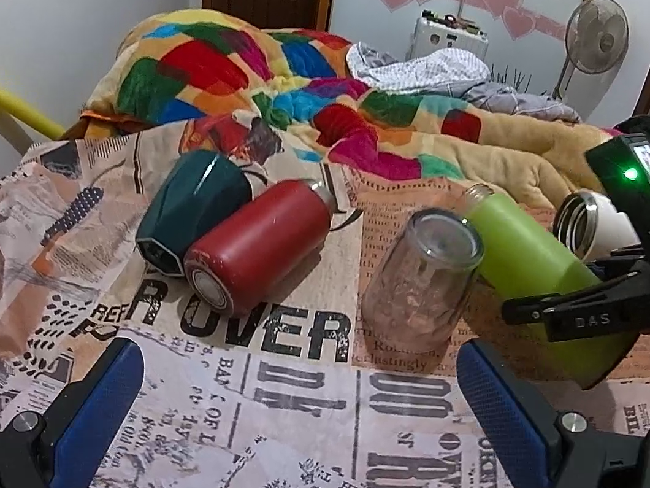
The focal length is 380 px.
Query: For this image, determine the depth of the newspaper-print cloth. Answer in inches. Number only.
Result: 8
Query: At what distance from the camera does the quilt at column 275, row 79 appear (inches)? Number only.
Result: 33
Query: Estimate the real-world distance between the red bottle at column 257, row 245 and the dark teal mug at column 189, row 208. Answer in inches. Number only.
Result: 2
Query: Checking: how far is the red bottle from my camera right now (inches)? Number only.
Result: 10
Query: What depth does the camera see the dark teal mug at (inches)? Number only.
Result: 10
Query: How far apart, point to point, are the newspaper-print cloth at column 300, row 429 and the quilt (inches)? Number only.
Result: 31
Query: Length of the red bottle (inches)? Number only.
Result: 5
